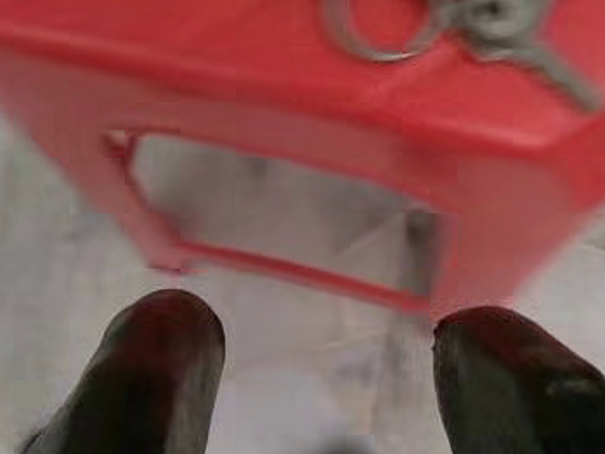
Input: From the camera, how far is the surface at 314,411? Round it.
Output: ~63 centimeters
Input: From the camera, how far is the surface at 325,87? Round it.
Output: ~22 centimeters
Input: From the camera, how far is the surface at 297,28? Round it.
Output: ~22 centimeters
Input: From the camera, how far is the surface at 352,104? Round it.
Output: ~22 centimeters
